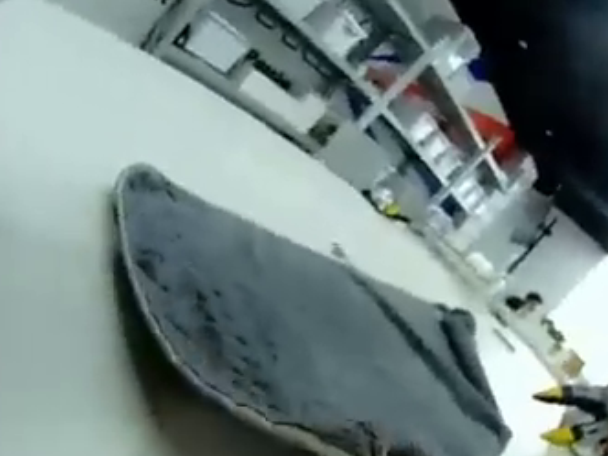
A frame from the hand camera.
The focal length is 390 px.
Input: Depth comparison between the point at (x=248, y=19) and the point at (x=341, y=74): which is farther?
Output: point at (x=341, y=74)
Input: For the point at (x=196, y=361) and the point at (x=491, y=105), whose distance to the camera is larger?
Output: point at (x=491, y=105)
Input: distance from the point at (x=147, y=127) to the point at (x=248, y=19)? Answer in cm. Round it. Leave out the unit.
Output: 253
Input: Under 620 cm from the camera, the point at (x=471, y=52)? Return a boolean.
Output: true
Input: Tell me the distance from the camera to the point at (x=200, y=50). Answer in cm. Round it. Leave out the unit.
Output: 219
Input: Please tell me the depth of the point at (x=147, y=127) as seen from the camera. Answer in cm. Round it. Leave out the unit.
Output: 45
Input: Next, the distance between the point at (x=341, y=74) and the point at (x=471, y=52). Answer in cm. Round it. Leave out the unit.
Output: 112
